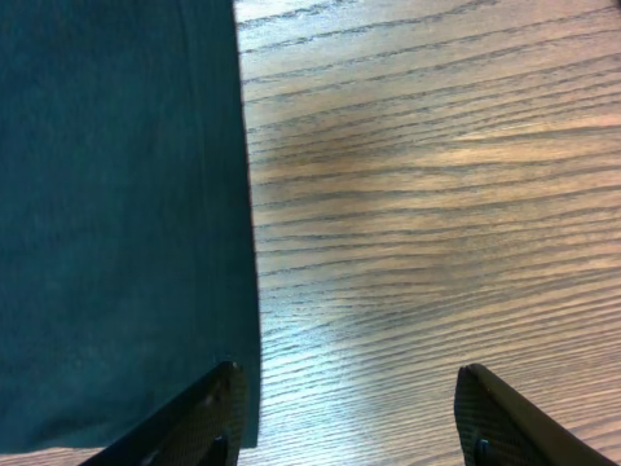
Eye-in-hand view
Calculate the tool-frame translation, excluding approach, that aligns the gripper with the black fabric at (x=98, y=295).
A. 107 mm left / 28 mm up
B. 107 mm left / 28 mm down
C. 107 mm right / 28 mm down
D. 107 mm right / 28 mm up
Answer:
B
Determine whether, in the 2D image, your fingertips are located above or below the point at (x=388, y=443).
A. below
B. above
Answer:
B
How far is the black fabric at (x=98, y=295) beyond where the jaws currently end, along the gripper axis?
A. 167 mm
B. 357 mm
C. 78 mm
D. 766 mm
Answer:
C
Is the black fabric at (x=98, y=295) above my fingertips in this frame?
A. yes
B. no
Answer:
A
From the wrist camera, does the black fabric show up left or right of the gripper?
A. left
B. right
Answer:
A
